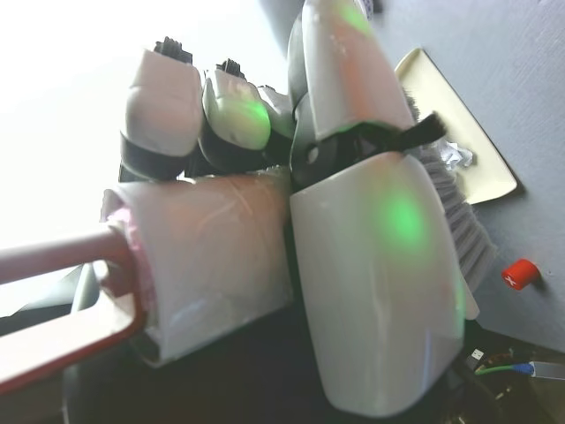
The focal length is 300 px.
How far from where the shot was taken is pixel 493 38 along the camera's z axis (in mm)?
230

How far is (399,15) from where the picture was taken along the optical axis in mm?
311

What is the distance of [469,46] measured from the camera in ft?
0.839

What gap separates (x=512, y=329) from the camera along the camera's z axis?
52.7 cm

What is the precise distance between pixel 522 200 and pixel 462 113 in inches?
4.57

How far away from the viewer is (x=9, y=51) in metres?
0.355

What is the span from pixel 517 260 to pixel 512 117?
217mm

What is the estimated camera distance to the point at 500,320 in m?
0.549

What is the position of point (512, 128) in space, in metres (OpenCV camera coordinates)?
(0.206, -0.097, 0.268)

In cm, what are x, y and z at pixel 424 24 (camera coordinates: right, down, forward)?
(13.3, -21.0, 28.8)

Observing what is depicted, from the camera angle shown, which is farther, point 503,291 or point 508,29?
point 503,291

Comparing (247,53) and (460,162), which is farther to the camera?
(247,53)

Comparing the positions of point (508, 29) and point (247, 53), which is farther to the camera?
point (247, 53)

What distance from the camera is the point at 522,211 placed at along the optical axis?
1.066 ft

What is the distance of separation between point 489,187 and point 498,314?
1.064 feet

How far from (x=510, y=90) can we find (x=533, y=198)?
0.119 meters

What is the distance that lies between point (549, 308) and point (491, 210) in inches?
6.37

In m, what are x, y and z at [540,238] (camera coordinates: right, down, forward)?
(0.281, 0.007, 0.323)

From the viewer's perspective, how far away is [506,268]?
0.430 m

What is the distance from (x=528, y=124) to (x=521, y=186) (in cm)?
7.9

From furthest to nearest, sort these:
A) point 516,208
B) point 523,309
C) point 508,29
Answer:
point 523,309
point 516,208
point 508,29

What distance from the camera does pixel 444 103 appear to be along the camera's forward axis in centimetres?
33.1

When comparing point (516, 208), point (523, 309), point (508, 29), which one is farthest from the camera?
point (523, 309)
